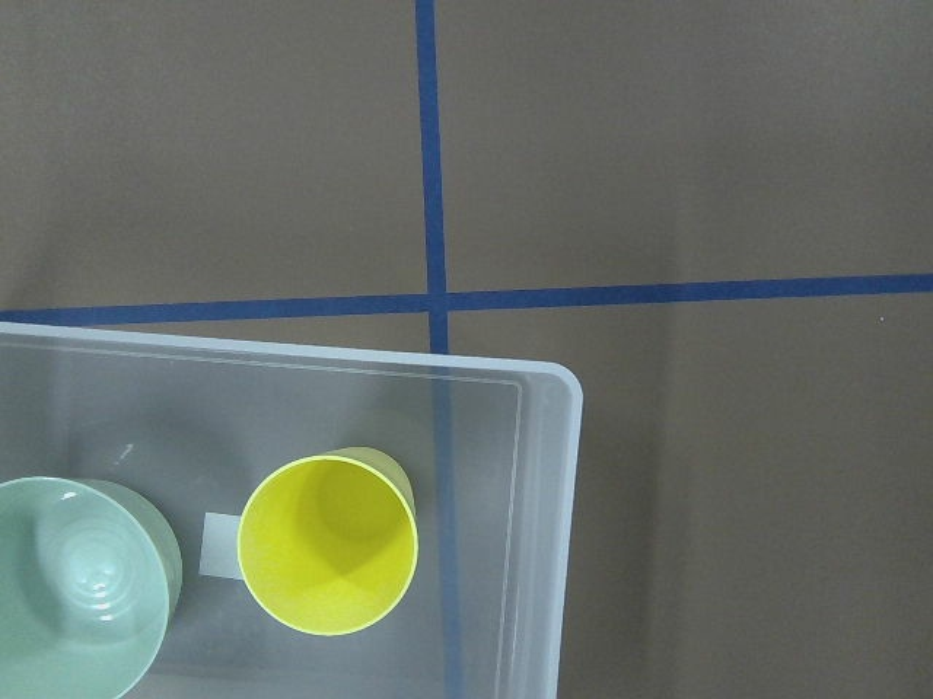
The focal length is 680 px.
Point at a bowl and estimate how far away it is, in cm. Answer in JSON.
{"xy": [72, 581], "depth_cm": 37.1}
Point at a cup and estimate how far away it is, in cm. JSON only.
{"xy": [327, 543], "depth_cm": 35.4}
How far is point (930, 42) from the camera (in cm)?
35.5
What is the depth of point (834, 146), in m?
0.358
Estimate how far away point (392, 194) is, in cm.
36.2
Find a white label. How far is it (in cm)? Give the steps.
Location: (220, 546)
Opposite edges: (219, 577), (226, 515)
Span in pixels = √((226 - 219)² + (577 - 515)²) = 62 px
True span ≈ 3.5 cm
Depth = focal length × true span / span in pixels = 680 × 3.5 / 62 = 38.4 cm
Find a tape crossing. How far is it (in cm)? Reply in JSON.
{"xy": [433, 303], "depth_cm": 36.5}
